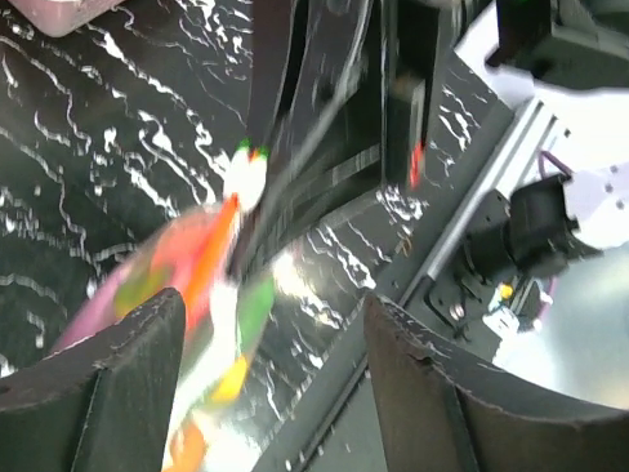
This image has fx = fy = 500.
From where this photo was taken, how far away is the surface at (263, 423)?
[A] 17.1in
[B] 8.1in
A
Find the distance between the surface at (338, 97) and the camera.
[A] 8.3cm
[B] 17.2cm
B
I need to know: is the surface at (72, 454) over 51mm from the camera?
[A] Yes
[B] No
A
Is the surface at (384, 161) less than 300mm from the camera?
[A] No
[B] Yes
B
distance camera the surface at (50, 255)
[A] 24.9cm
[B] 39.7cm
B
